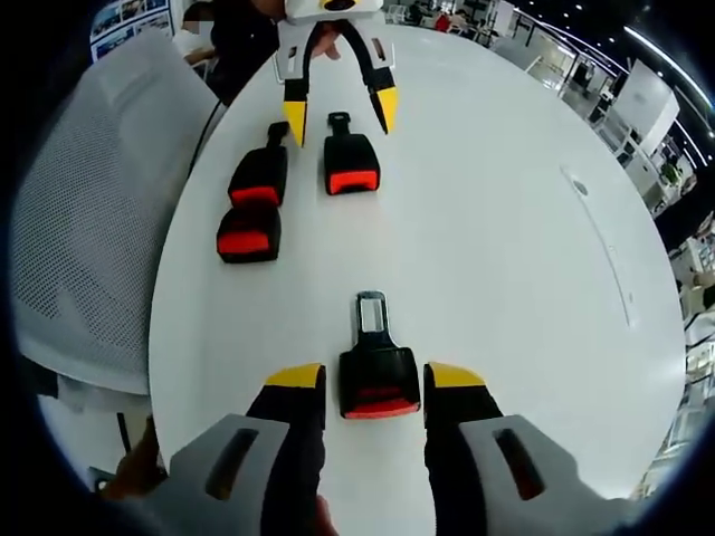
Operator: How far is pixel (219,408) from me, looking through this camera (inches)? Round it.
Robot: Its depth is about 5 inches.
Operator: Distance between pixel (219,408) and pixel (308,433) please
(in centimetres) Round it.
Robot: Around 12 centimetres, point to point.
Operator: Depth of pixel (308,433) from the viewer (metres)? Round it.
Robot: 0.06 metres, roughly.
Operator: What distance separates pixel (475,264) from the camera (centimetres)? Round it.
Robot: That's 20 centimetres.
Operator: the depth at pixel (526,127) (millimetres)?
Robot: Its depth is about 360 millimetres.
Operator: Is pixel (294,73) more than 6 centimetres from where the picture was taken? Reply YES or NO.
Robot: YES
